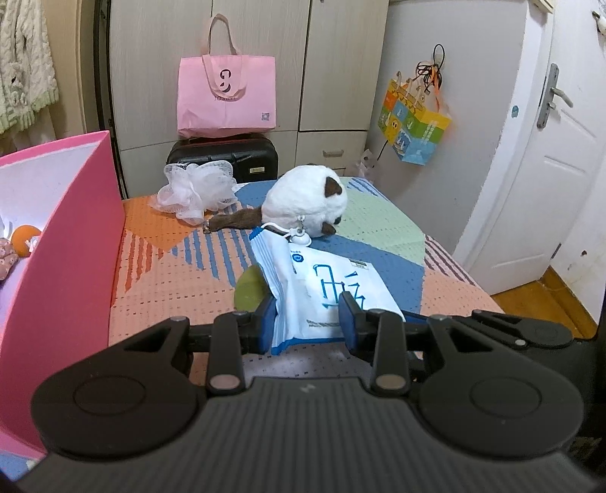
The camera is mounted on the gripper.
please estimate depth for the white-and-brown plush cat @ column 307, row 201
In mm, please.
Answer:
Maybe 261 mm.
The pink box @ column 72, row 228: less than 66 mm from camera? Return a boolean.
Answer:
False
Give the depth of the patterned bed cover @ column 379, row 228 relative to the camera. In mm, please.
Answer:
Maybe 329 mm.
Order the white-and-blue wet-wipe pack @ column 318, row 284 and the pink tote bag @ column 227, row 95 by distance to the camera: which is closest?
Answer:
The white-and-blue wet-wipe pack.
